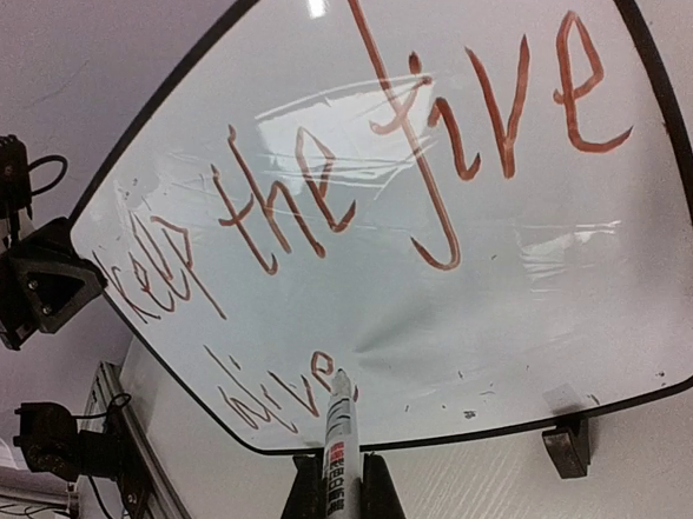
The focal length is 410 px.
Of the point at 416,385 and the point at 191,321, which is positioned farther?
the point at 191,321

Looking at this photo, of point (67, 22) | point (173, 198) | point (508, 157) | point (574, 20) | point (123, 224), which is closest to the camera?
point (574, 20)

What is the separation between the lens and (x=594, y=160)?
0.325ft

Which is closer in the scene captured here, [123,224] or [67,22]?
[123,224]

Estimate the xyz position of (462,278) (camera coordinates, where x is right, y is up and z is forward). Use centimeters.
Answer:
(4.0, -0.6, 13.6)

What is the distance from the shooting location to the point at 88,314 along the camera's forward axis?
0.569m

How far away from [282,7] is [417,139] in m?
0.058

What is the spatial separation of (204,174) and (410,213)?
82mm

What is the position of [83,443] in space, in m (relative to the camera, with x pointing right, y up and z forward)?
(-0.334, -0.231, 0.403)

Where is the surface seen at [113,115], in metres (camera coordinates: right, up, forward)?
(-0.352, 0.220, 0.521)

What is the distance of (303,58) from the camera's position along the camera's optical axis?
0.372 ft

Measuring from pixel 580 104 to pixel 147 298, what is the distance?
0.738 ft

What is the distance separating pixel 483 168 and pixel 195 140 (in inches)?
4.11

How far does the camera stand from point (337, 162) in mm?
130

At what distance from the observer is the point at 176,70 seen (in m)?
0.128

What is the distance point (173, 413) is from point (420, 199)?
1.390 feet

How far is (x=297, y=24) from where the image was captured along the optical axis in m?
0.108

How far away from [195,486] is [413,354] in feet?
1.071

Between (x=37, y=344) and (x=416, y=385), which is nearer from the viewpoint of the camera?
(x=416, y=385)

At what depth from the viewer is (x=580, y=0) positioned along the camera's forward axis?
78 millimetres

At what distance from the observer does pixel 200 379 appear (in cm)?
24.2

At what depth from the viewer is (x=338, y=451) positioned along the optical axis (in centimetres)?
10.1

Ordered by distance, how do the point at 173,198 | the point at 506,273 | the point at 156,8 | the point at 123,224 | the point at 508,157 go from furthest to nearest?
the point at 156,8
the point at 123,224
the point at 173,198
the point at 506,273
the point at 508,157
